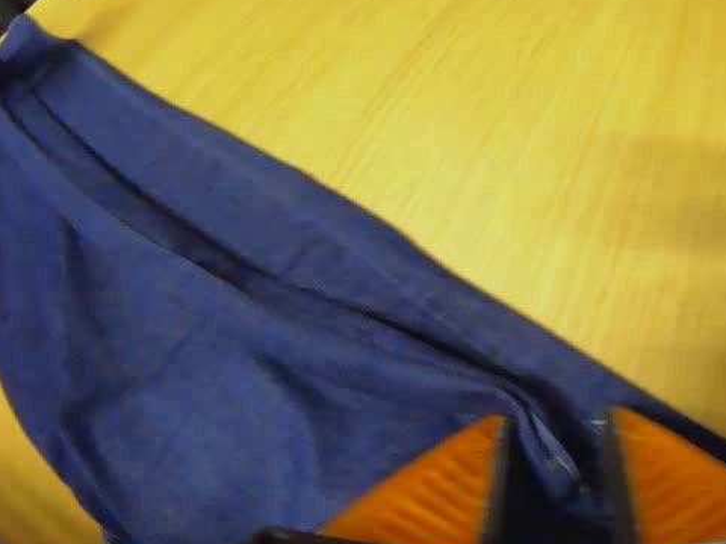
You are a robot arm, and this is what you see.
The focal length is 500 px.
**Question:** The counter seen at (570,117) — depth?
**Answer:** approx. 18.4 centimeters

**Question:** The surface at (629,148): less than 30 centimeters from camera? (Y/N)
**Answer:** Y

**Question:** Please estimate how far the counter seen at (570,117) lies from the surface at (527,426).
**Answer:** approx. 14.5 centimeters

